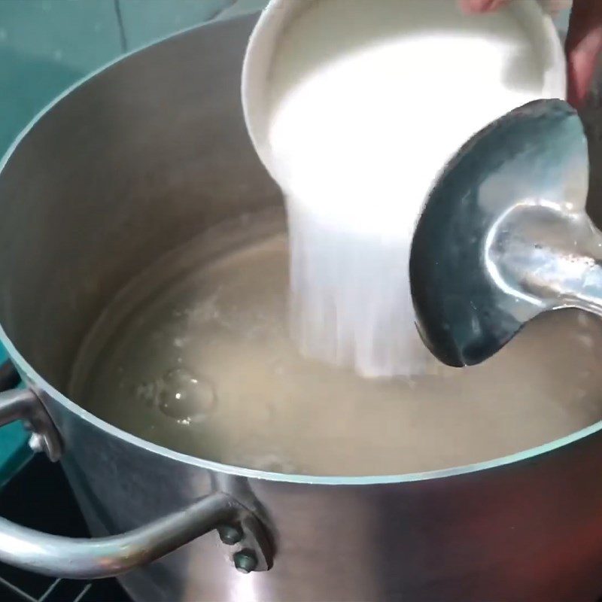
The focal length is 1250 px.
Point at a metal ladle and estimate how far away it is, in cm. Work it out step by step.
Position in the image: (507, 235)
Edge pixels: (448, 364), (563, 102)
Apparent size = √((563 − 448)² + (364 − 102)²) = 286 px
True size ≈ 12.0 cm
Depth = focal length × true size ÷ apparent size = 1250 × 12.0 ÷ 286 = 52.4 cm
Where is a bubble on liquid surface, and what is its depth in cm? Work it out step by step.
Position in the image: (186, 396)
Edge pixels: (161, 383), (212, 410)
Apparent size = √((212 − 161)² + (410 − 383)²) = 58 px
True size ≈ 3.1 cm
Depth = focal length × true size ÷ apparent size = 1250 × 3.1 ÷ 58 = 66.8 cm
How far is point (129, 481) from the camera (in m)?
0.476
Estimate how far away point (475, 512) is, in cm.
45.3
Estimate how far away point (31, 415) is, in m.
0.495
